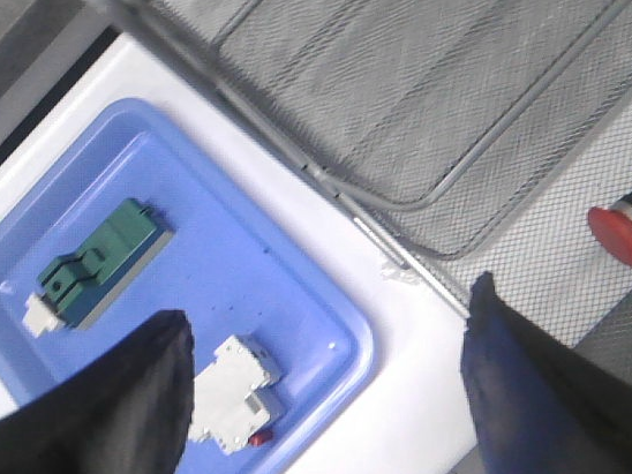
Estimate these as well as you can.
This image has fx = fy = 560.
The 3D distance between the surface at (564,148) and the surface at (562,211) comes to 46mm.
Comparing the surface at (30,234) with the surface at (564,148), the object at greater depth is the surface at (30,234).
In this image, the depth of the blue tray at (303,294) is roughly 451mm.
